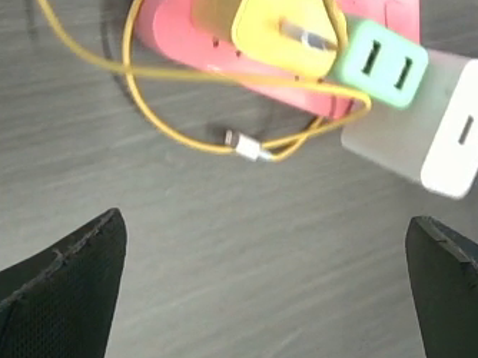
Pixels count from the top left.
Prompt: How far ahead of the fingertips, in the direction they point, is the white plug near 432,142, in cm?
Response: Estimated 6.2 cm.

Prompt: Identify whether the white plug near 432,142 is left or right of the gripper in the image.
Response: Right, as far as I can tell.

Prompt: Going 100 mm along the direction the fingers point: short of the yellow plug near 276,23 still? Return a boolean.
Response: false

